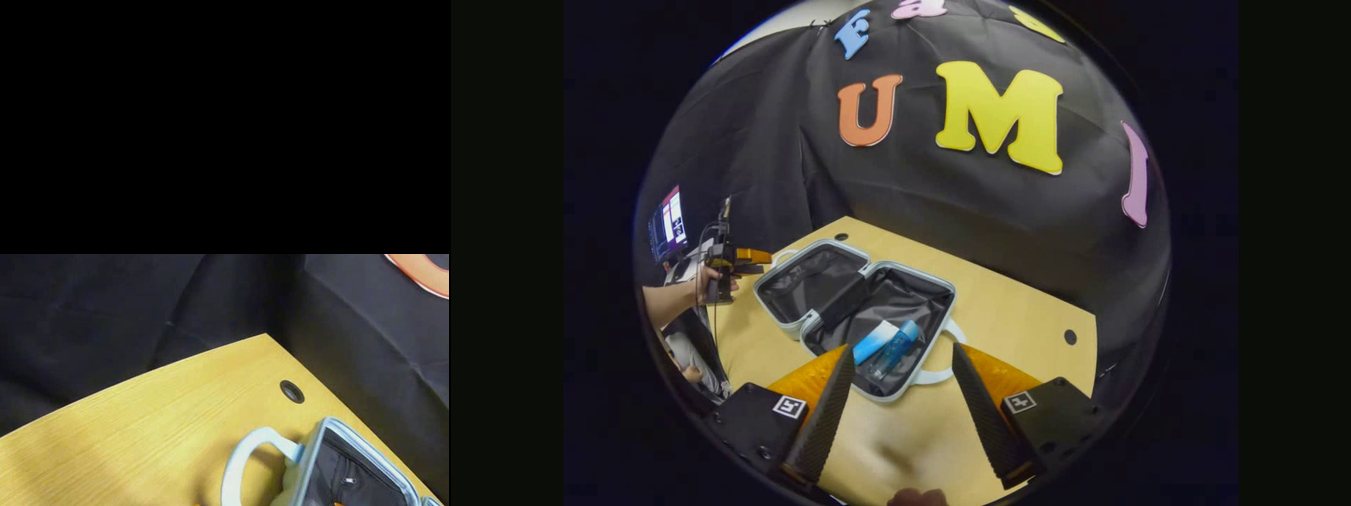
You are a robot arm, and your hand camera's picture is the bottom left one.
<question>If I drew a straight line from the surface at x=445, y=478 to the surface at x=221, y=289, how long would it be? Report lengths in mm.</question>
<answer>735 mm</answer>
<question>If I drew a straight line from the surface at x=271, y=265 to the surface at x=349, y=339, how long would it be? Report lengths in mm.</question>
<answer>226 mm</answer>
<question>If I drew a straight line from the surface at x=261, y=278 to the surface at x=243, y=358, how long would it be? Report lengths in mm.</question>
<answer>213 mm</answer>
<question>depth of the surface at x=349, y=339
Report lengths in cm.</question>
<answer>42.8 cm</answer>
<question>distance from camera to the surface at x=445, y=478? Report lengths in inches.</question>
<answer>15.3 in</answer>
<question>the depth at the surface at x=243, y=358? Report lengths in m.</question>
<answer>0.381 m</answer>
